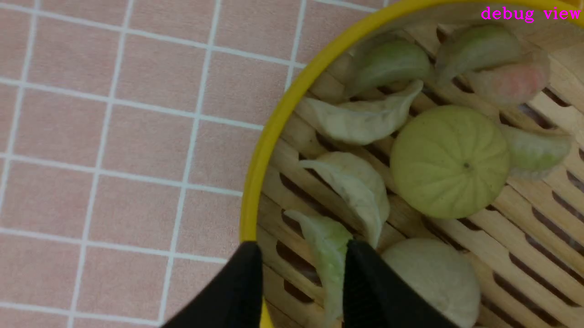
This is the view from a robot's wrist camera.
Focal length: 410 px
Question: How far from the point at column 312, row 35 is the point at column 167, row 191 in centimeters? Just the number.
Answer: 11.5

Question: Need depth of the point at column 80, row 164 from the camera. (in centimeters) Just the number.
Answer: 21.3

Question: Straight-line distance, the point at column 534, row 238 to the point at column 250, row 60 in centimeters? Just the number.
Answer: 18.2

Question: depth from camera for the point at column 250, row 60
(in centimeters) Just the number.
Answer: 22.2

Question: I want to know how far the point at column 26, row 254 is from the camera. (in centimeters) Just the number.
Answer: 21.1

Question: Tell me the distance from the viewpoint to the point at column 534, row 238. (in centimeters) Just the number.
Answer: 22.5

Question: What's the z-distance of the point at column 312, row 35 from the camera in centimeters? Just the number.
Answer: 22.5

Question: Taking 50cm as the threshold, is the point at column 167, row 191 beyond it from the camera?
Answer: No

